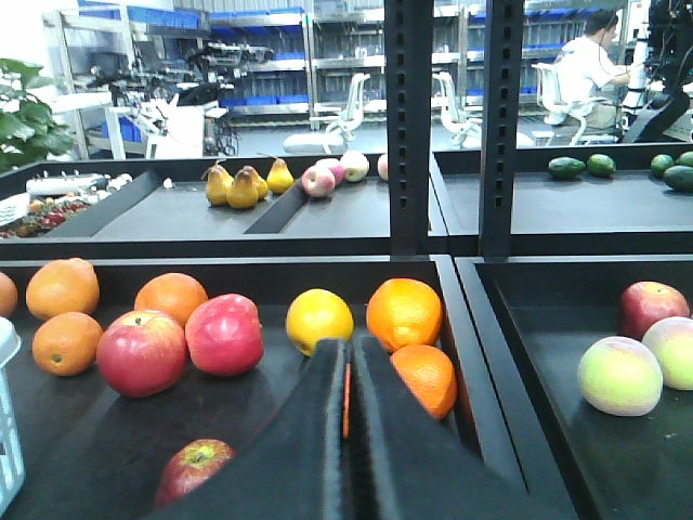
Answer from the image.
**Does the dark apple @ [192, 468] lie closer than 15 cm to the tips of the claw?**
no

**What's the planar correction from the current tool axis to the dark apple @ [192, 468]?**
11.0 cm to the left, 22.1 cm down

